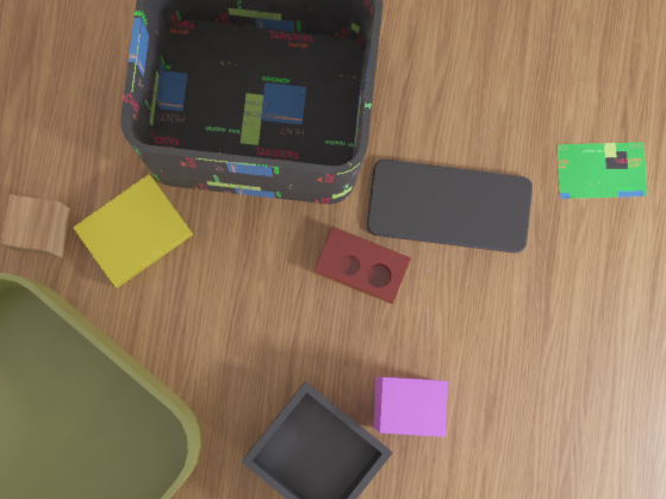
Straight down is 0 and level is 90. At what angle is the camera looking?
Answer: 7°
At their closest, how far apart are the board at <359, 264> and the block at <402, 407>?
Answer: 7 centimetres
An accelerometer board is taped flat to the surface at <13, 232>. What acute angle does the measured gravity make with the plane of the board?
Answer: 90°
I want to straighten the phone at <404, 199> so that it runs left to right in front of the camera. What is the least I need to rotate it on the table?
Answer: 7°
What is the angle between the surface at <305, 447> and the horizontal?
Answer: 0°
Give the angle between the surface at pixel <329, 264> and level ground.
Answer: 0°
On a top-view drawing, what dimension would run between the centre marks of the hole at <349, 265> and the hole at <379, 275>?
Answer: 3 centimetres
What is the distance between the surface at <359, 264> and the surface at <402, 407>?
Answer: 15 centimetres
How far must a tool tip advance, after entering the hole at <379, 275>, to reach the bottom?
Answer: 1 centimetre
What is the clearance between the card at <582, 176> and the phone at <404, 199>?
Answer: 3 centimetres
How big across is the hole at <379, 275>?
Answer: 2 centimetres
